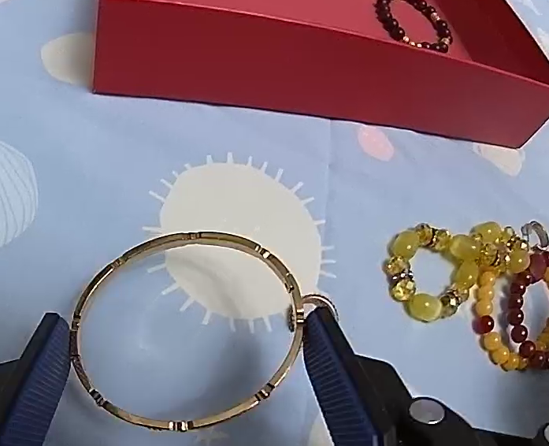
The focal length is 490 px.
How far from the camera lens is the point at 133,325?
14.2cm

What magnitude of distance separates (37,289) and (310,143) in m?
0.126

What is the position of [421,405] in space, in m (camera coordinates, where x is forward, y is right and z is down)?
(0.082, 0.028, 0.033)

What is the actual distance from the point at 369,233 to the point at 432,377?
62mm

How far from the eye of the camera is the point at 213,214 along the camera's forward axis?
172 millimetres

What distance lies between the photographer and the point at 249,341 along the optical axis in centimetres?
15.4

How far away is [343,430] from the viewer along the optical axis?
0.092 meters

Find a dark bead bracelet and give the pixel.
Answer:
(410, 17)

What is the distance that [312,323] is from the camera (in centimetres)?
11.9

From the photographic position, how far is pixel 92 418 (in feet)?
0.406

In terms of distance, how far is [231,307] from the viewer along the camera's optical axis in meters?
0.157

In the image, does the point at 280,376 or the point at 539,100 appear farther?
the point at 539,100

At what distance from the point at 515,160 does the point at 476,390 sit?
0.479ft

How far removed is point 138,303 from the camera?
14.6 centimetres

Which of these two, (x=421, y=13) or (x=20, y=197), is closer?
(x=20, y=197)

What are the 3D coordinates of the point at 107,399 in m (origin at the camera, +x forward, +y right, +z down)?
(0.128, -0.046, 0.052)

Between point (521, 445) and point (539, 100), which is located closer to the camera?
point (521, 445)

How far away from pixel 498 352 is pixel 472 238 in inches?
2.00

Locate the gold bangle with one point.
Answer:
(186, 328)
